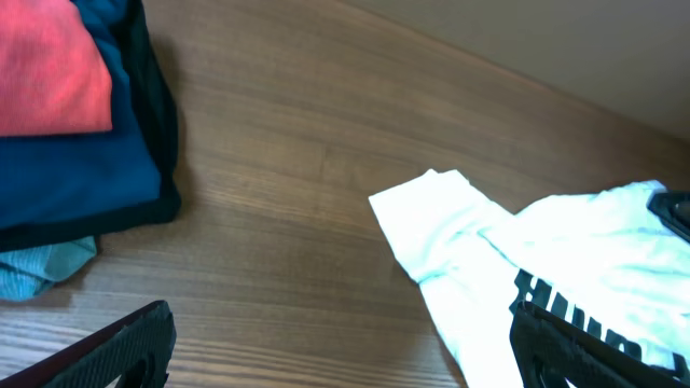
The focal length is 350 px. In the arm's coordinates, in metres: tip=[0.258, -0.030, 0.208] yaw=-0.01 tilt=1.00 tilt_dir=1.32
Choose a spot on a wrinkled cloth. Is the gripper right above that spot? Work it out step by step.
Wrinkled cloth: pixel (37, 267)
Spot straight below the gripper: (246, 360)
Error right in the image ≈ -0.144 m
Error up in the image ≈ 0.049 m
Image right, in the arm's axes = (cos(yaw), sin(yaw)) = (cos(-0.01), sin(-0.01)) = (1.000, -0.010)
Image up, in the arm's axes = (-sin(yaw), cos(yaw)) = (0.010, 1.000)
Move = error right × image right + error up × image up = -0.144 × (1.000, -0.010) + 0.049 × (0.010, 1.000) = (-0.144, 0.050) m
Goal = tip + move = (0.258, -0.030) + (-0.144, 0.050) = (0.114, 0.020) m
Length of the move = √((-0.144)² + 0.050²) = 0.152 m
Lined up (within 0.02 m)? 0.152 ≥ 0.02, so no
